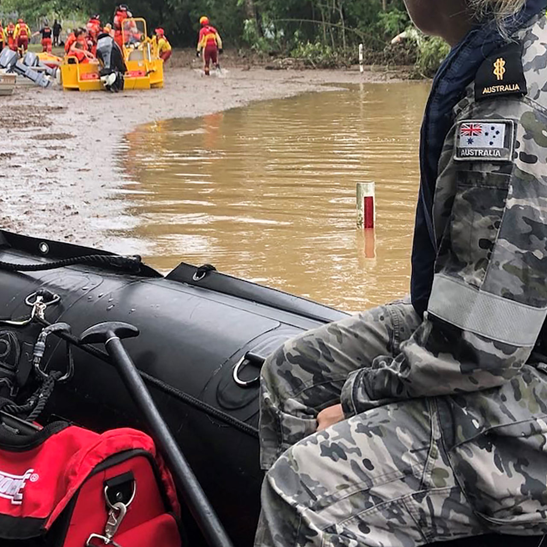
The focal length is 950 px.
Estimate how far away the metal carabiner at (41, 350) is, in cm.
239.8
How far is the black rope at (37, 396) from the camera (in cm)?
227.5
